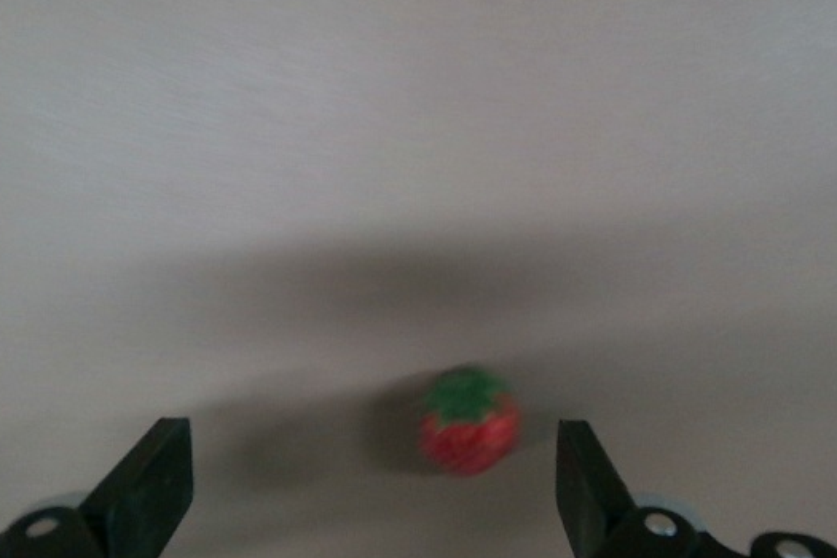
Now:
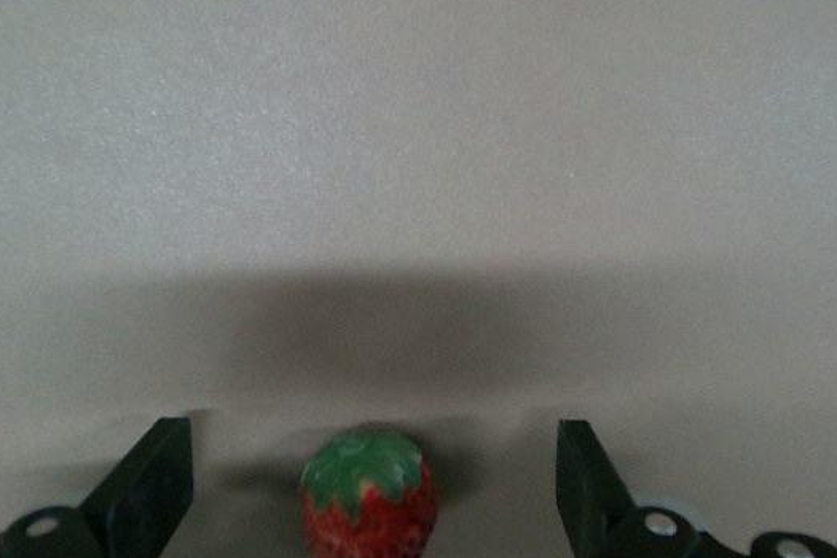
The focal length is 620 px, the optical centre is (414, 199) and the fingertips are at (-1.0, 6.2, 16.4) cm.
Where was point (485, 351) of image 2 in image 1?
[504, 311]
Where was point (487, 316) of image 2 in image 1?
[499, 277]
